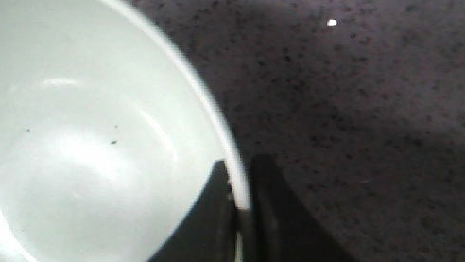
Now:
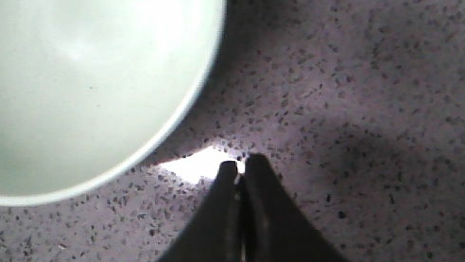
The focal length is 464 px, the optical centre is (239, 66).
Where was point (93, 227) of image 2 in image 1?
out of view
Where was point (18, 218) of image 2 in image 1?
out of view
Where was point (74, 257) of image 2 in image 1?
out of view
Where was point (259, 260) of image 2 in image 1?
on the gripper
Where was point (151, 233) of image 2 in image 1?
out of view
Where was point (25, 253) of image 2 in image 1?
out of view
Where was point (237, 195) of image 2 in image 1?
on the gripper
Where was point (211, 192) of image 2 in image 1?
on the gripper
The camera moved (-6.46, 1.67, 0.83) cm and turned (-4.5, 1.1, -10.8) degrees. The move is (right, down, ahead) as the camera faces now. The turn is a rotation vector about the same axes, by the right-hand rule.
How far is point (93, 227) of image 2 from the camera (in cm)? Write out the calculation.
Same point in image 1: out of view, so can't triangulate
Depth ≈ 19.5 cm
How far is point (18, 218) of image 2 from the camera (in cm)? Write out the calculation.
Same point in image 1: out of view, so can't triangulate
Depth ≈ 20.0 cm
